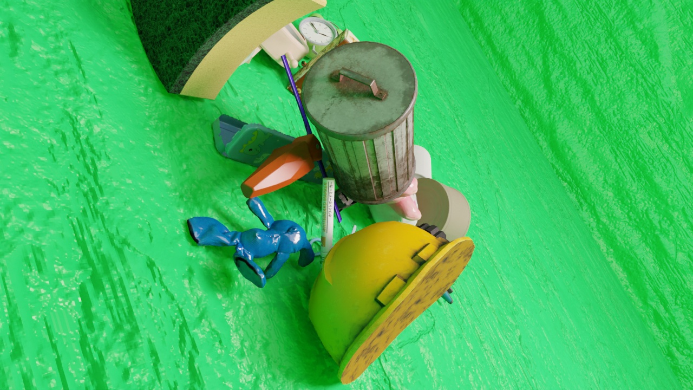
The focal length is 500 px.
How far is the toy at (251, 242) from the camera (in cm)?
59.7
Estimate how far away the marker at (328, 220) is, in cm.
66.9
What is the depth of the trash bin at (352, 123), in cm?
63.0
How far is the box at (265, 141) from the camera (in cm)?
72.3
